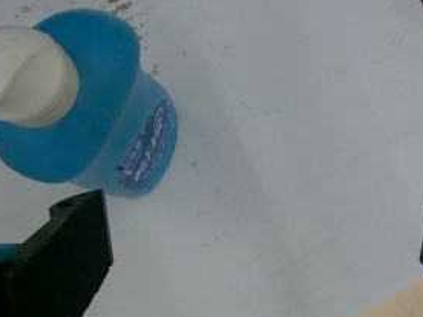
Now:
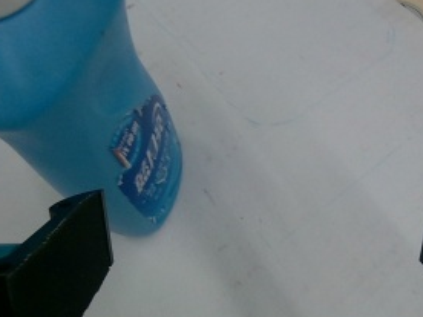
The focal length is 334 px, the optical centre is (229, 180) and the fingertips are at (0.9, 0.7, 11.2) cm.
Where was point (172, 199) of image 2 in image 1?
[163, 171]
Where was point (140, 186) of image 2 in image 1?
[137, 176]
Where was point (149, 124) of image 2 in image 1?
[150, 133]
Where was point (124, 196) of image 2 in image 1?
[125, 188]
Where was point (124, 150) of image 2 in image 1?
[128, 164]
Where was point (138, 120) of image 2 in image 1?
[141, 137]
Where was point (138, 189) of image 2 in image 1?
[136, 179]
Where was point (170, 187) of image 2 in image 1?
[163, 163]
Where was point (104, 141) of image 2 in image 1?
[113, 166]
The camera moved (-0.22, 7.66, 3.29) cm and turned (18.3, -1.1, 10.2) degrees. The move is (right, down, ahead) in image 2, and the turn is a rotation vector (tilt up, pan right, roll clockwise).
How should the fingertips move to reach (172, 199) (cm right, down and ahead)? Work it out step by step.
Match in image 1: (163, 171)
Lens distortion: small
With the camera's turn undone = (163, 171) rotated by (-18.3, 1.1, -10.2) degrees = (176, 292)
Parallax in y = 292 - 199 = 93 px
Pixels from centre = 292 - 180 = 112 px
Depth = (focal length · move down - pixels from centre · move ahead) / parallax = (334 · 7.66 - 112 · 3.29) / 93 = (2558.44 - 368.48) / 93 = 2189.96 / 93 = 23.5 cm
Right of the camera = (x - centre x) · depth / focal length = (172 - 229) · 23.5 / 334 = -4.0 cm
Down from the camera = (y - centre y) · depth / focal length = (199 - 180) · 23.5 / 334 = 1.3 cm
From the fingertips = (right, down, depth) - fingertips = (-4.0, 1.3, 23.5) - (0.9, 0.7, 11.2) = (-4.9, 0.6, 12.3) cm
Would the fingertips close on that exact spot? no
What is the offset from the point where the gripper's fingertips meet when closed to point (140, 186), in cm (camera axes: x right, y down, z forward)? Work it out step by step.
Match in image 1: (137, 176)
Lens distortion: small
With the camera's turn undone = (137, 176) rotated by (-18.3, 1.1, -10.2) degrees = (150, 302)
Parallax in y = 302 - 186 = 116 px
Pixels from centre = 302 - 180 = 122 px
Depth = (focal length · move down - pixels from centre · move ahead) / parallax = (334 · 7.66 - 122 · 3.29) / 116 = (2558.44 - 401.38) / 116 = 2157.06 / 116 = 18.6 cm
Right of the camera = (x - centre x) · depth / focal length = (140 - 229) · 18.6 / 334 = -5.0 cm
Down from the camera = (y - centre y) · depth / focal length = (186 - 180) · 18.6 / 334 = 0.3 cm
From the fingertips = (right, down, depth) - fingertips = (-5.0, 0.3, 18.6) - (0.9, 0.7, 11.2) = (-5.9, -0.4, 7.4) cm
Would the fingertips close on that exact spot? no
